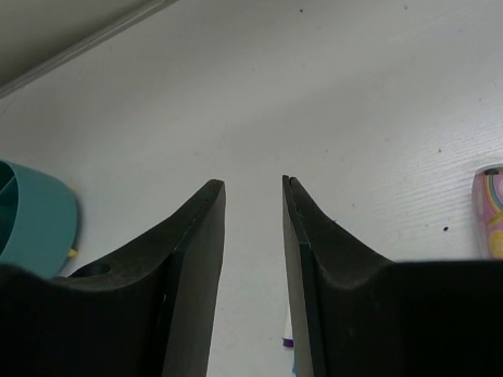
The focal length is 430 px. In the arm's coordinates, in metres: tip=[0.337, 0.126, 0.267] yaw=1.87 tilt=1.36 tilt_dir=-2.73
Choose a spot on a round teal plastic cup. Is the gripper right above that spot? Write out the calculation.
Round teal plastic cup: pixel (33, 237)
Spot straight below the gripper: (404, 275)
Offset right in the image ≈ -0.367 m
Offset up in the image ≈ 0.057 m
Image right, in the arm's axes = (cos(yaw), sin(yaw)) = (cos(1.87), sin(1.87)) = (-0.295, 0.956)
Image up, in the arm's axes = (-sin(yaw), cos(yaw)) = (-0.956, -0.295)
Move = offset right × image right + offset up × image up = -0.367 × (-0.295, 0.956) + 0.057 × (-0.956, -0.295) = (0.054, -0.368) m
Target = tip + move = (0.337, 0.126) + (0.054, -0.368) = (0.391, -0.242) m
Length of the move = √(0.054² + (-0.368)²) = 0.372 m
Lined up (within 0.02 m)? 0.372 ≥ 0.02, so no
